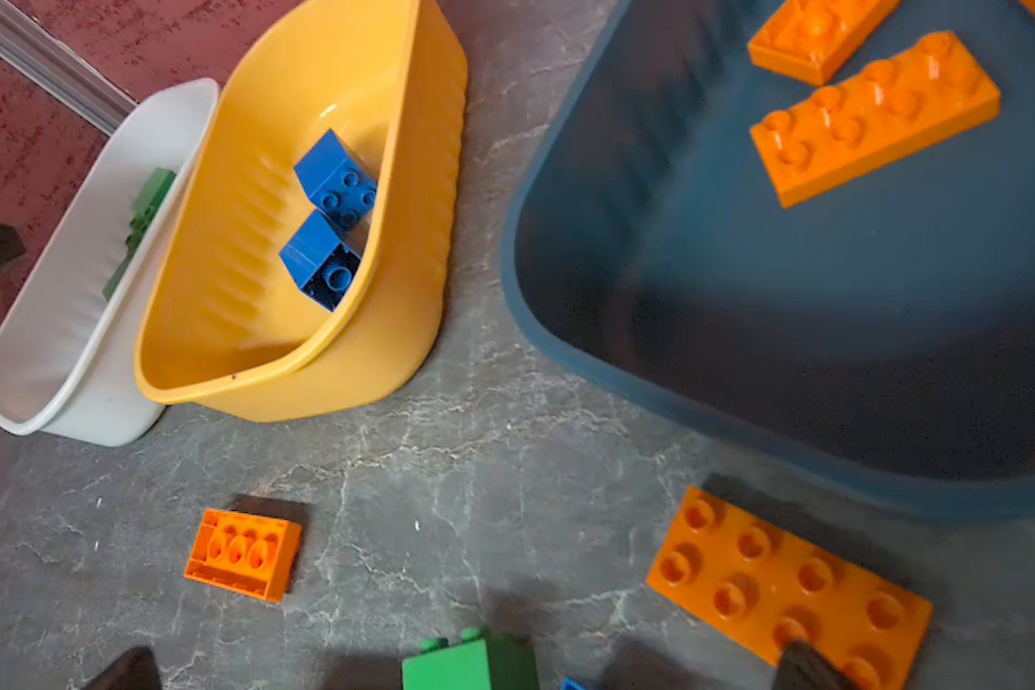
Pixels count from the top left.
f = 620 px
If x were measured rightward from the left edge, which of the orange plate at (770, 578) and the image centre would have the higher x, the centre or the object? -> the object
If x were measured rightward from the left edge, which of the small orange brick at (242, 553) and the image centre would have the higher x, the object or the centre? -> the centre
